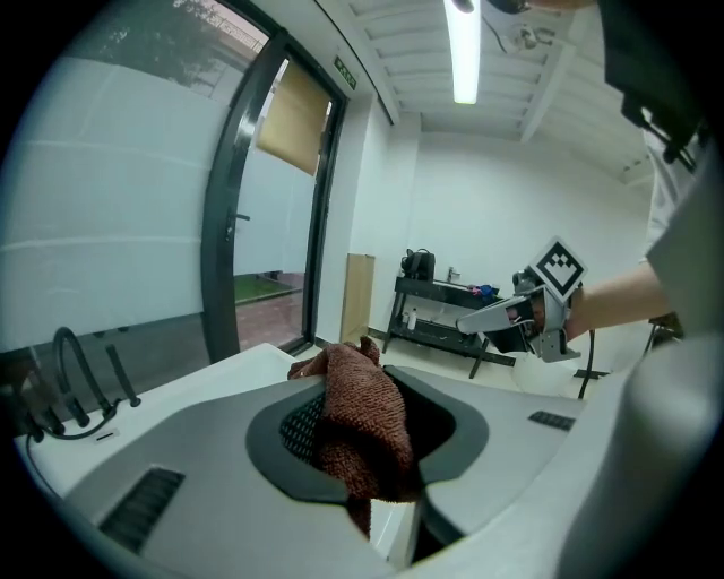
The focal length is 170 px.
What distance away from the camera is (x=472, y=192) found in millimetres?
1583

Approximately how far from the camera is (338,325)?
153.6 centimetres

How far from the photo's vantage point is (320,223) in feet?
4.598

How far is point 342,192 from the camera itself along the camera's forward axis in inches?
53.30

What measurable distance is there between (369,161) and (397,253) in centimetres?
97.4

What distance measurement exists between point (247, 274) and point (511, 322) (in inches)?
47.92

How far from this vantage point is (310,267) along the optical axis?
1471mm

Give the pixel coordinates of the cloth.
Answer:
[363, 424]

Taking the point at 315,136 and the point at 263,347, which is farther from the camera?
the point at 315,136

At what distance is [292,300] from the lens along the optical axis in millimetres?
1375

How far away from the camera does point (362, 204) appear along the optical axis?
56.06 inches

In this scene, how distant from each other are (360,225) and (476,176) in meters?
1.491

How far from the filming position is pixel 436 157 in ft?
5.407

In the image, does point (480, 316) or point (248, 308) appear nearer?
point (480, 316)

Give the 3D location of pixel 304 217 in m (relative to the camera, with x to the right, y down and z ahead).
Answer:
(-0.474, -0.568, 1.276)

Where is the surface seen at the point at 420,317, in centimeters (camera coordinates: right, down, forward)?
(64.8, 33.4, 190.5)

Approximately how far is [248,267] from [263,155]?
2.333 feet
